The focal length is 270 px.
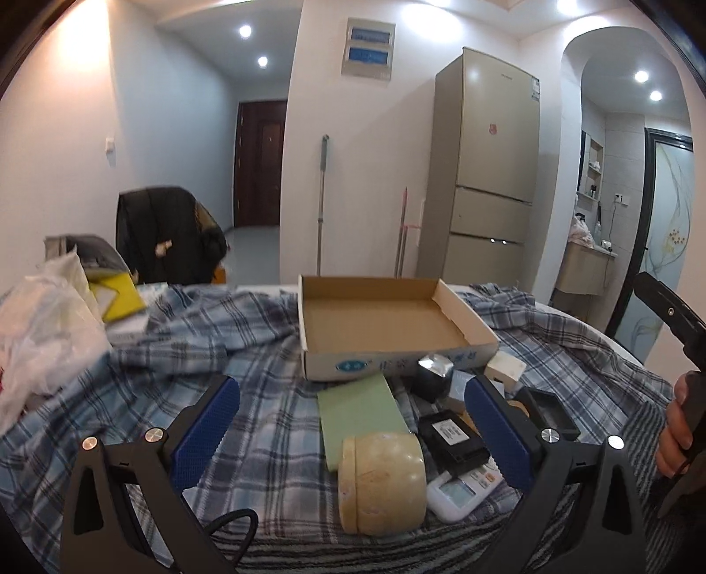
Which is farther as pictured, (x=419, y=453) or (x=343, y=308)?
(x=343, y=308)

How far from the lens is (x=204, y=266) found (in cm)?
131.7

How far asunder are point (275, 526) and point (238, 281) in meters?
2.34

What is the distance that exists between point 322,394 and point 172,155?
2.80 m

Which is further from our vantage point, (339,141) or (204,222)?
(339,141)

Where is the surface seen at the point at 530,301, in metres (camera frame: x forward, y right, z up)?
(0.452, 0.348, -0.007)

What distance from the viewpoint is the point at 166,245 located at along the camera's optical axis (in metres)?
1.12

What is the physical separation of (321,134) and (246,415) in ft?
5.48

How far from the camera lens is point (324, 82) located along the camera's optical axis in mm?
1298

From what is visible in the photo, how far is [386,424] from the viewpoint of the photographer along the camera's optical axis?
0.21 m

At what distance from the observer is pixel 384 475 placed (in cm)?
12.0

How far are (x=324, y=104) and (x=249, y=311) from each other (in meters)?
1.59

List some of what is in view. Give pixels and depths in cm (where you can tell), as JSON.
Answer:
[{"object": "white monitor", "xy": [463, 488], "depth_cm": 15.2}, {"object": "black jacket", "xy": [168, 234], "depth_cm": 113.1}, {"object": "yellow box", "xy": [117, 294]}, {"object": "cream round jar", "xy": [382, 484], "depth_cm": 11.6}, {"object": "black box", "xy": [455, 437], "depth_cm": 18.4}, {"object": "fridge", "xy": [486, 172], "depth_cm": 116.3}]

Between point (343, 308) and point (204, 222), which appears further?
point (204, 222)

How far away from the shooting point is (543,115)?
46.83 inches

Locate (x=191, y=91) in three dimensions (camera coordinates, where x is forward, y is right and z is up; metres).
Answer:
(1.837, -1.700, 2.173)

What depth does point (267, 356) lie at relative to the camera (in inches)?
12.05

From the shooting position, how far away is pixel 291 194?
5.239 ft
